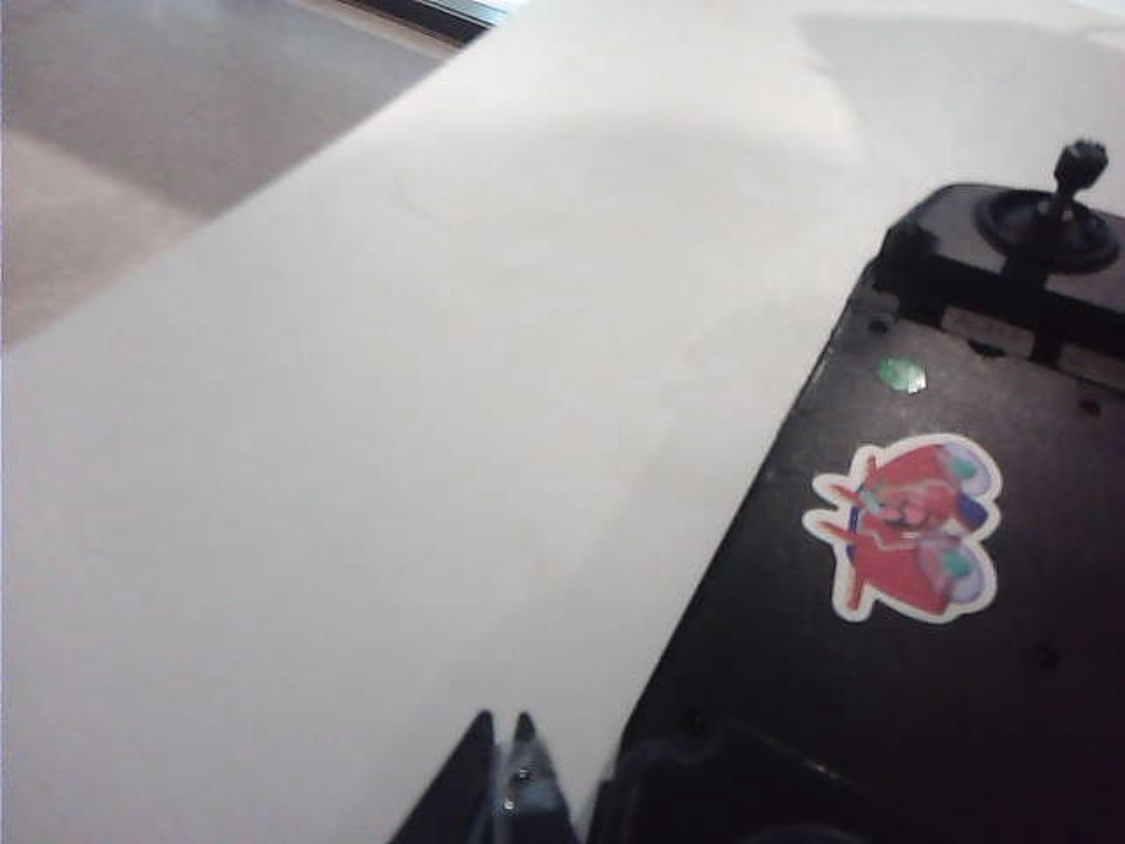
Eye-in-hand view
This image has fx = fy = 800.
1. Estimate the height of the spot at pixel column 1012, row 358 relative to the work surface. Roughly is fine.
3 cm
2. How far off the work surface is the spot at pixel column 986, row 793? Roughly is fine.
3 cm
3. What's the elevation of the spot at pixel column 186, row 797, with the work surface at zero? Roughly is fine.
0 cm
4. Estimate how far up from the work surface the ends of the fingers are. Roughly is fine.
5 cm
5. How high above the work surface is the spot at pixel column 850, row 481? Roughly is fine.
3 cm
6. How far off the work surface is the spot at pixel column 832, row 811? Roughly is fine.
4 cm
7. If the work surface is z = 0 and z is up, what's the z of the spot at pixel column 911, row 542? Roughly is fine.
3 cm
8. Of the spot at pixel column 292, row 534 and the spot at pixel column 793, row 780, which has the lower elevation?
the spot at pixel column 292, row 534
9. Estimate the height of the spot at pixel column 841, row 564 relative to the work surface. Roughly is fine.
3 cm
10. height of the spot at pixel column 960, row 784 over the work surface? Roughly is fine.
3 cm
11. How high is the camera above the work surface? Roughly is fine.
15 cm
